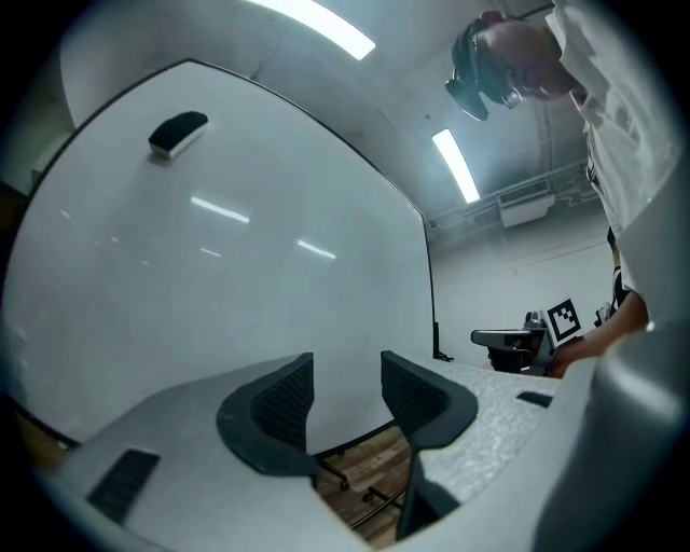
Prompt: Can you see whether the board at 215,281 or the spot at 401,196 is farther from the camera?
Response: the spot at 401,196

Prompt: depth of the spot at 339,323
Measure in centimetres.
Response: 37.5 cm

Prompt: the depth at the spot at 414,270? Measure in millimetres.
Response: 664 mm

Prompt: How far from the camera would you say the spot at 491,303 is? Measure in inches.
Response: 98.1 in

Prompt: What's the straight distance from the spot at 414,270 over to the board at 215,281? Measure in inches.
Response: 26.4 in

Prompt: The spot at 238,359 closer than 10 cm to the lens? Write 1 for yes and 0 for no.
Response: 0

